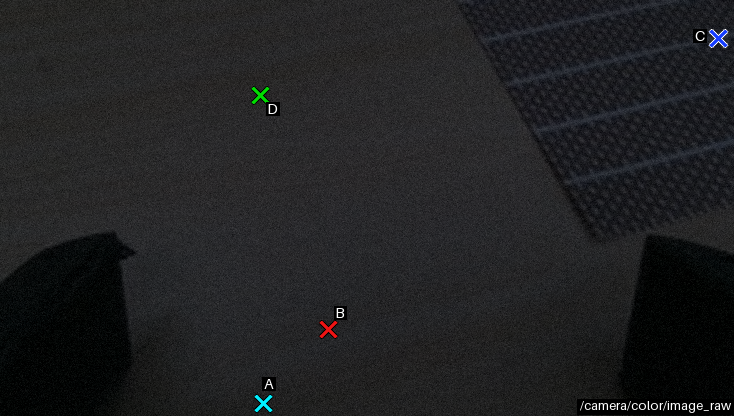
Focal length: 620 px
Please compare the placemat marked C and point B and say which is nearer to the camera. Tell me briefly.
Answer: Point B, it seems.
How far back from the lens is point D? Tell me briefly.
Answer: It's roughly 12.7 centimeters from the lens.
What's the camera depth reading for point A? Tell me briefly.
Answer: 9.6 centimeters from the camera.
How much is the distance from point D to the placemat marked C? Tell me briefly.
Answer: Somewhere around 10.1 centimeters.
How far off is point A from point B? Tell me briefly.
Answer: They're about 1.6 centimeters apart.
